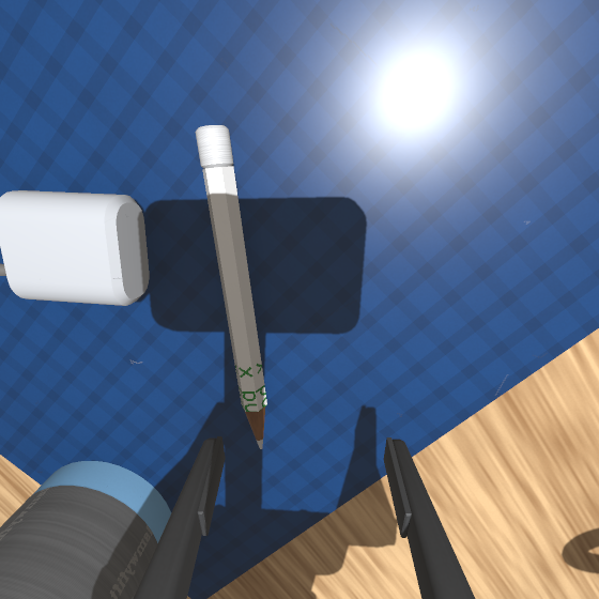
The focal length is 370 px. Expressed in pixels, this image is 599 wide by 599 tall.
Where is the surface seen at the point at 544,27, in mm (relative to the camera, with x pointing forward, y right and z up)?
(107, 71, 79)

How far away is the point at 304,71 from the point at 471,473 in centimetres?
16.8

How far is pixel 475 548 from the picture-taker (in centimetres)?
17.1

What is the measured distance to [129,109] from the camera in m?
0.125

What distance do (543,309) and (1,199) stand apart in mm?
186

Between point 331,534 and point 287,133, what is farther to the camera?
point 331,534

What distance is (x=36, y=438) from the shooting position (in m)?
0.173

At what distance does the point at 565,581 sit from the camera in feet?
0.562

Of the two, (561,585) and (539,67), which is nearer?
(539,67)

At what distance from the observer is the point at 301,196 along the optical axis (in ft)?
0.421

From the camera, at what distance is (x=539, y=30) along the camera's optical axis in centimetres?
10.7

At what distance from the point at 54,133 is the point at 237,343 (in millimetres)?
98

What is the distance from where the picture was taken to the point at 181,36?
0.384 feet

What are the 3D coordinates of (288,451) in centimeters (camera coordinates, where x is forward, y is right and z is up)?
(16.1, -0.5, -6.6)

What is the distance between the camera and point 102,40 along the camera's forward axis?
120 mm

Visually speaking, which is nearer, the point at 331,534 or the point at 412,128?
the point at 412,128

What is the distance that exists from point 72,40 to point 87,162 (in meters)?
0.037
